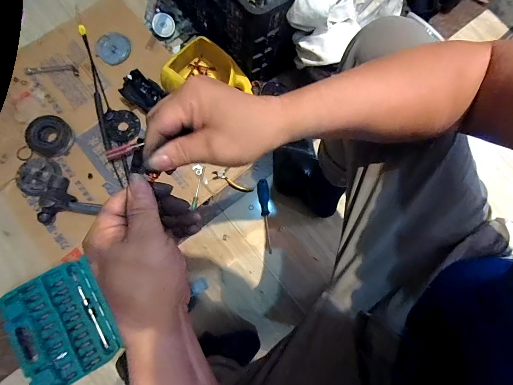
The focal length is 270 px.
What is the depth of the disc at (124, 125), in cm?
75.2
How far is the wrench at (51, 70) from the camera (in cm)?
78.1
